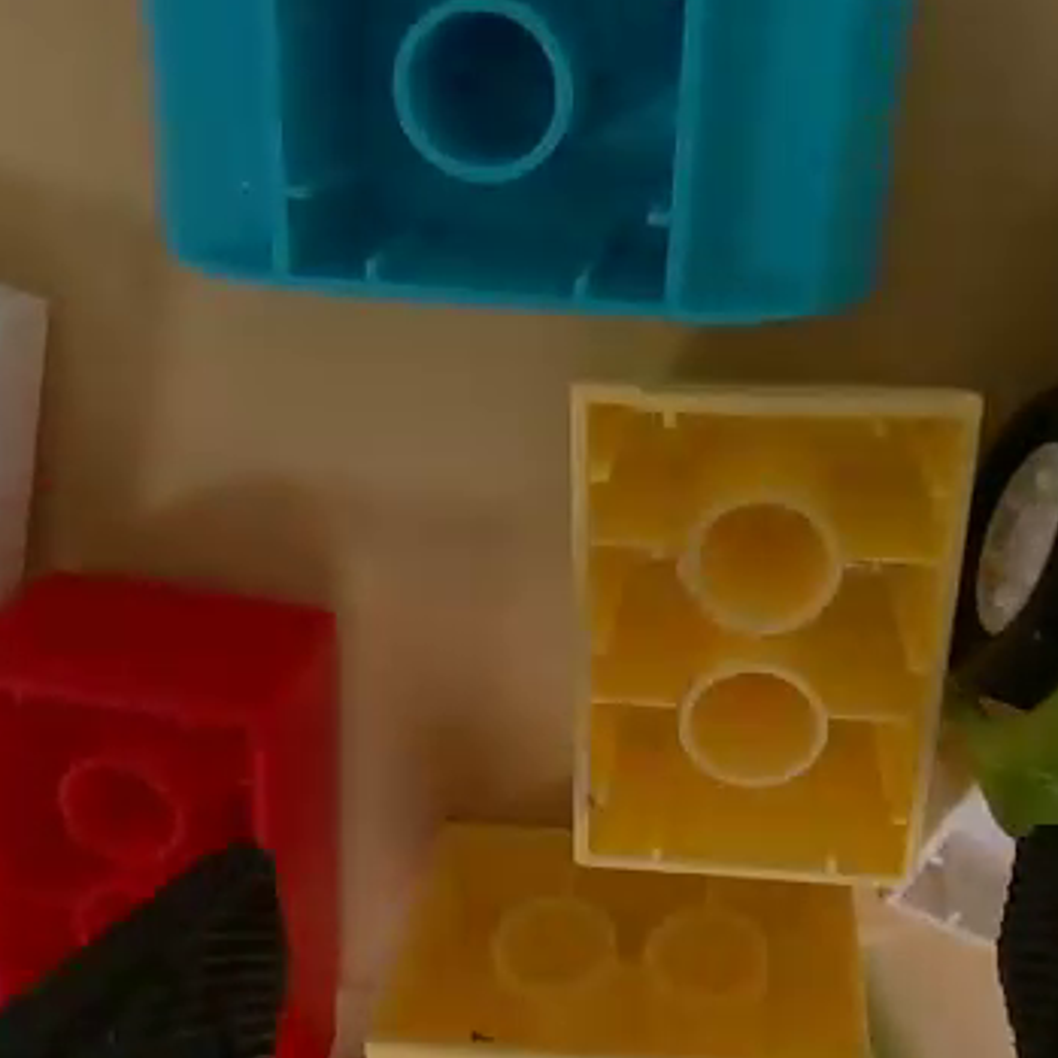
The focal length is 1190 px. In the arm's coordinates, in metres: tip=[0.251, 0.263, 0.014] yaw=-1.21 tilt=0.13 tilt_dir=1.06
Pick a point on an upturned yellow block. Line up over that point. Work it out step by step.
Upturned yellow block: pixel (753, 638)
Where the gripper would land: (662, 779)
Error right in the image ≈ 0.009 m
Error up in the image ≈ 0.015 m
Image right, in the arm's axes = (cos(yaw), sin(yaw)) = (cos(-1.21), sin(-1.21)) = (0.353, -0.936)
Image up, in the arm's axes = (-sin(yaw), cos(yaw)) = (0.936, 0.353)
Move = error right × image right + error up × image up = 0.009 × (0.353, -0.936) + 0.015 × (0.936, 0.353) = (0.017, -0.003) m
Goal = tip + move = (0.251, 0.263) + (0.017, -0.003) = (0.268, 0.260) m
Length of the move = √(0.017² + (-0.003)²) = 0.017 m
Lined up to begin with (within 0.02 m)? 0.017 < 0.02, so yes
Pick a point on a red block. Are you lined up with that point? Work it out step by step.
Red block: pixel (147, 780)
Where the gripper would land: (662, 779)
Error right in the image ≈ -0.050 m
Error up in the image ≈ -0.002 m
Image right, in the arm's axes = (cos(yaw), sin(yaw)) = (cos(-1.21), sin(-1.21)) = (0.353, -0.936)
Image up, in the arm's axes = (-sin(yaw), cos(yaw)) = (0.936, 0.353)
Move = error right × image right + error up × image up = -0.050 × (0.353, -0.936) + (-0.002) × (0.936, 0.353) = (-0.020, 0.046) m
Goal = tip + move = (0.251, 0.263) + (-0.020, 0.046) = (0.231, 0.309) m
Length of the move = √((-0.020)² + 0.046²) = 0.050 m
Lined up (within 0.02 m)? 0.050 ≥ 0.02, so no
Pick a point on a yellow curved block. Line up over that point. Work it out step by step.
Yellow curved block: pixel (622, 1023)
Where the gripper would land: (662, 779)
Error right in the image ≈ -0.004 m
Error up in the image ≈ -0.026 m
Image right, in the arm's axes = (cos(yaw), sin(yaw)) = (cos(-1.21), sin(-1.21)) = (0.353, -0.936)
Image up, in the arm's axes = (-sin(yaw), cos(yaw)) = (0.936, 0.353)
Move = error right × image right + error up × image up = -0.004 × (0.353, -0.936) + (-0.026) × (0.936, 0.353) = (-0.026, -0.005) m
Goal = tip + move = (0.251, 0.263) + (-0.026, -0.005) = (0.225, 0.258) m
Length of the move = √((-0.026)² + (-0.005)²) = 0.026 m
Lined up to begin with (within 0.02 m)? 0.026 ≥ 0.02, so no
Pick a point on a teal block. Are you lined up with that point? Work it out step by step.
Teal block: pixel (529, 74)
Where the gripper would land: (662, 779)
Error right in the image ≈ -0.010 m
Error up in the image ≈ 0.062 m
Image right, in the arm's axes = (cos(yaw), sin(yaw)) = (cos(-1.21), sin(-1.21)) = (0.353, -0.936)
Image up, in the arm's axes = (-sin(yaw), cos(yaw)) = (0.936, 0.353)
Move = error right × image right + error up × image up = -0.010 × (0.353, -0.936) + 0.062 × (0.936, 0.353) = (0.055, 0.031) m
Goal = tip + move = (0.251, 0.263) + (0.055, 0.031) = (0.306, 0.294) m
Length of the move = √(0.055² + 0.031²) = 0.063 m
Lined up (within 0.02 m)? 0.063 ≥ 0.02, so no
